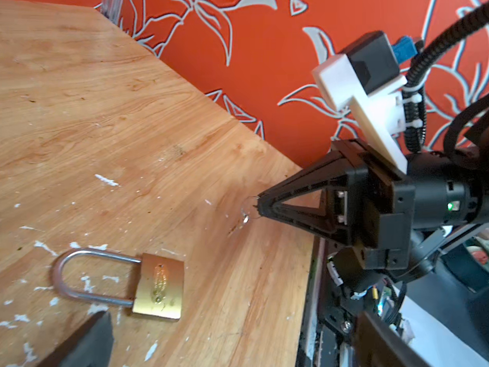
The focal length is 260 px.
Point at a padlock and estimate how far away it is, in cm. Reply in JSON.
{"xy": [159, 292], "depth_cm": 25.0}
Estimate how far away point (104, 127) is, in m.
0.390
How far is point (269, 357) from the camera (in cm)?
27.7
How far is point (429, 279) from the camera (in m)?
0.567
